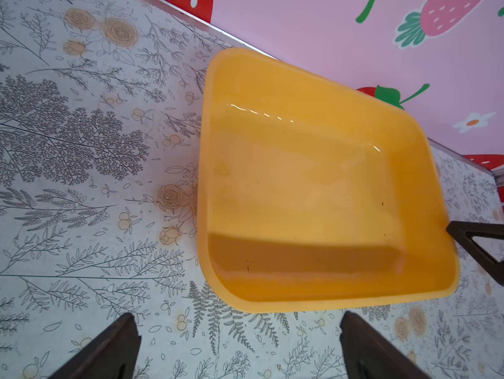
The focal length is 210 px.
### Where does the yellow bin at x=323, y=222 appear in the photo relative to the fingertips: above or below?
above

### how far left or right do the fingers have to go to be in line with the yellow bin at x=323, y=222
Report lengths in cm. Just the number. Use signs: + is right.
+11.2

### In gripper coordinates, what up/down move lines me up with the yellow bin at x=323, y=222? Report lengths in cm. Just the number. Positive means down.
+7.7

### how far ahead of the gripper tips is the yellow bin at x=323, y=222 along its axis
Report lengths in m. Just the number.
0.189

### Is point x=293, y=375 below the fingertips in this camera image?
yes

